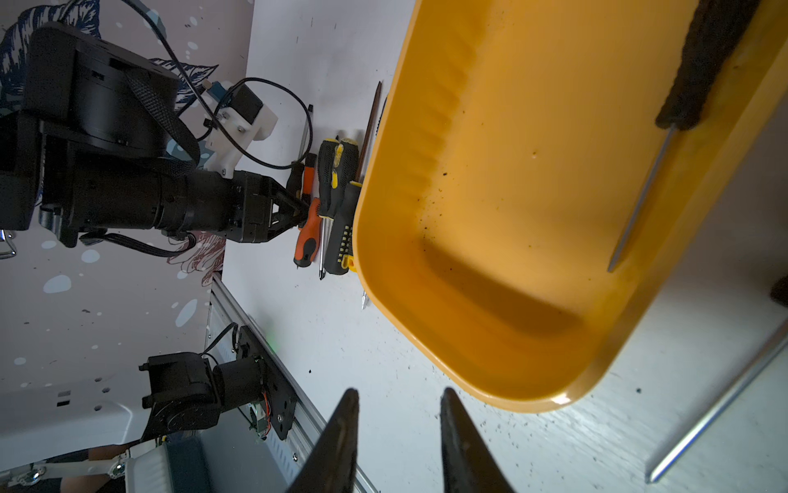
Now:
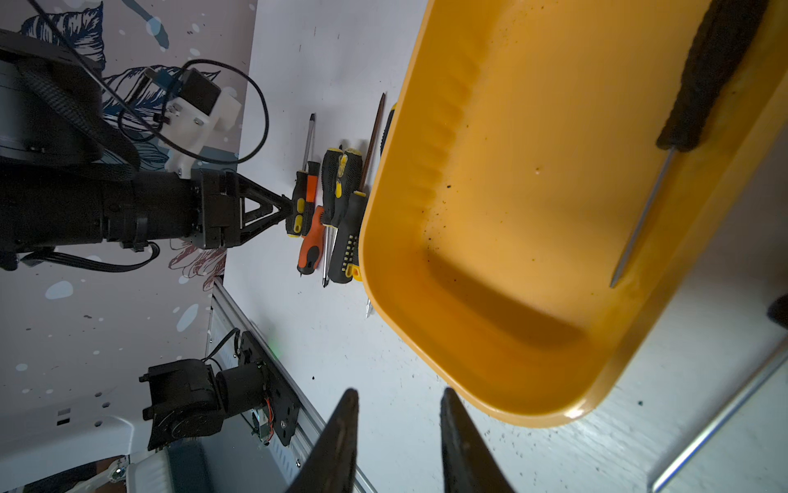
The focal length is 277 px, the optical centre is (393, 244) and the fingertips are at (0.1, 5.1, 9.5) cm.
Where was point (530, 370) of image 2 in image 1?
[525, 357]
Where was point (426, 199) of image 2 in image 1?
[421, 187]
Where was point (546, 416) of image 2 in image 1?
[540, 401]
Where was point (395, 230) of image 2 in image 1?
[390, 218]
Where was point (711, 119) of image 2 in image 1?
[712, 95]
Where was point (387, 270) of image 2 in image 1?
[382, 259]
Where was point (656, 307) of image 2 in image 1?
[651, 289]
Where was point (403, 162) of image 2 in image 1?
[397, 148]
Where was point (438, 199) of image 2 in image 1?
[434, 188]
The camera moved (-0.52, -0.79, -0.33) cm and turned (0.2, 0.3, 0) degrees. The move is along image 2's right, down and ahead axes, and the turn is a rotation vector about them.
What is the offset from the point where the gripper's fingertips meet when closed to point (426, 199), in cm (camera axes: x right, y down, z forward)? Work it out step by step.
Same point in image 1: (421, 187)
Lens distortion: small
Without the rotation = (421, 187) rotated by (-0.2, -0.3, 0) degrees = (420, 188)
Parallax in y = 188 - 199 = -11 px
Pixels from centre = 188 - 244 = -56 px
Depth = (focal length * move down - pixels from centre * move ahead) / parallax = (277 * (-0.79) - (-56) * (-0.33)) / (-11) = (-218.83 - 18.48) / (-11) = -237.31 / (-11) = 21.6 cm
Right of the camera: about 2.6 cm
Down from the camera: about -3.3 cm
Offset = (right, down, depth) - fingertips = (2.6, -3.3, 21.6) - (0.1, 5.1, 9.5) = (2.5, -8.4, 12.1) cm
Would the fingertips close on that exact spot? no
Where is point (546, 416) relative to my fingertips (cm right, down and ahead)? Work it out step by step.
Same point in image 1: (540, 401)
Lens distortion: small
Without the rotation = (540, 401) rotated by (-0.2, -0.3, 0) degrees = (538, 402)
Parallax in y = 402 - 416 = -14 px
Pixels from centre = 402 - 244 = 158 px
Depth = (focal length * move down - pixels from centre * move ahead) / parallax = (277 * (-0.79) - 158 * (-0.33)) / (-14) = (-218.83 - (-52.14)) / (-14) = -166.69 / (-14) = 11.9 cm
Right of the camera: about 6.6 cm
Down from the camera: about 6.9 cm
Offset = (right, down, depth) - fingertips = (6.6, 6.9, 11.9) - (0.1, 5.1, 9.5) = (6.5, 1.8, 2.4) cm
Would the fingertips close on that exact spot? no
